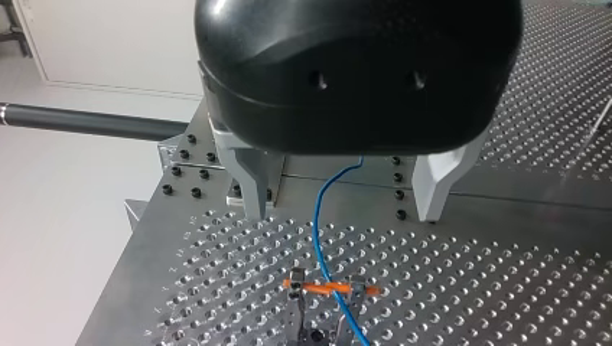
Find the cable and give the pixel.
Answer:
(315, 235)

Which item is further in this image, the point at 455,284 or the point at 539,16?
the point at 539,16

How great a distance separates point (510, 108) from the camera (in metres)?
0.624

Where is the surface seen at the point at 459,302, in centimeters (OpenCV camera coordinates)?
(12.7, 9.8, 37.4)

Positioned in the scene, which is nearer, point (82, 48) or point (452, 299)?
point (452, 299)

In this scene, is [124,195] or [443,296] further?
[124,195]

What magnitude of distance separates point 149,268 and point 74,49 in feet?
5.401

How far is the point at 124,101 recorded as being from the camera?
1760 millimetres

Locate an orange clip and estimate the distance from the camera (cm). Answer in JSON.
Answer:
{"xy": [329, 287], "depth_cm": 18.1}

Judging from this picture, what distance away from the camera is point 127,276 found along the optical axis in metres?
0.372

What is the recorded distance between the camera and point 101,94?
1.791 m

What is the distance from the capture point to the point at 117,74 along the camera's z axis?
176.1cm

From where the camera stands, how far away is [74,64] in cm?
174.4

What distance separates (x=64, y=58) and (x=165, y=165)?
149.9 centimetres

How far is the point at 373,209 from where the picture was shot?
1.485ft

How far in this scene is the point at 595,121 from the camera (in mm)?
612

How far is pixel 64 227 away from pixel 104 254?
7.01 inches

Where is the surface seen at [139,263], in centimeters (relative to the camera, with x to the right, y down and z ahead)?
(-14.9, 6.7, 38.3)

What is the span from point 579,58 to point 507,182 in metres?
0.425
